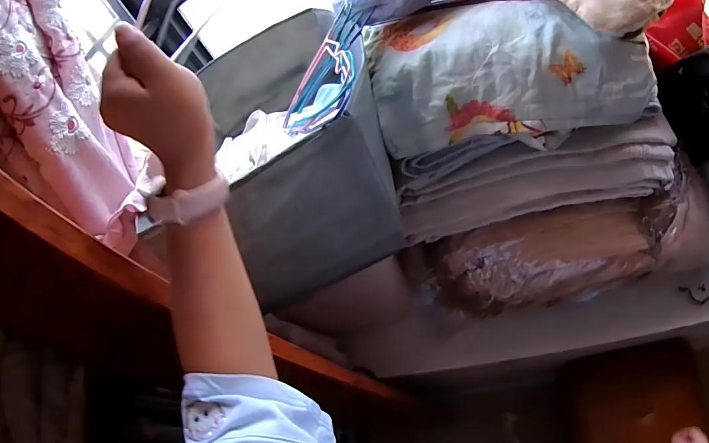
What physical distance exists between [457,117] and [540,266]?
296 millimetres

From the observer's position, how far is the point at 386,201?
51.9 cm

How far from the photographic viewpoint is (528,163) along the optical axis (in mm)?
631

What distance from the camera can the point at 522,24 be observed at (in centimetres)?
50.5

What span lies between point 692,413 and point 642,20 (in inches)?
38.51

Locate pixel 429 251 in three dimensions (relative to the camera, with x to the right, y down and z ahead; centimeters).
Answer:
(14.0, 5.6, 74.6)

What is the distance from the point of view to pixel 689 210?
1.807 feet

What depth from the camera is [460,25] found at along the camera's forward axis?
53.9cm

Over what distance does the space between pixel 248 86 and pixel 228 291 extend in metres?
0.672

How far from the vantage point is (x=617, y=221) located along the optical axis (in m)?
0.591

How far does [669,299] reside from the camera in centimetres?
67.3

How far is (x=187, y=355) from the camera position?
283 mm

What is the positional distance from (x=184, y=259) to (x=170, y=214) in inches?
1.55

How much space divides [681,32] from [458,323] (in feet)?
2.513

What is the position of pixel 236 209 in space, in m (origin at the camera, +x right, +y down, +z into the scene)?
(-0.131, -0.017, 0.436)

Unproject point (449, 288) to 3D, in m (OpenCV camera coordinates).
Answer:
(0.175, 0.124, 0.730)

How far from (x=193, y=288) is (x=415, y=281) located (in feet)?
1.762

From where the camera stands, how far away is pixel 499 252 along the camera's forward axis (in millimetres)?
667
